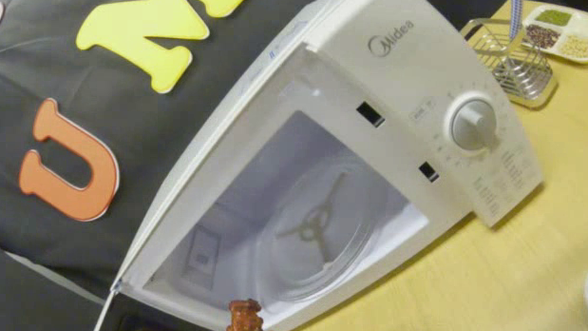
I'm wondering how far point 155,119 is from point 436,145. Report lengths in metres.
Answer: 0.586 metres.
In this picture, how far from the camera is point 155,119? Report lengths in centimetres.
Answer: 61.4 centimetres.
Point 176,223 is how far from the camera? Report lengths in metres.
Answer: 0.242 metres.
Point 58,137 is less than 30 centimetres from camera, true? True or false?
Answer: False.
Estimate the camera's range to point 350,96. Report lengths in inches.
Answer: 7.9 inches.
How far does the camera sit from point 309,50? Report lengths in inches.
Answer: 7.1 inches.
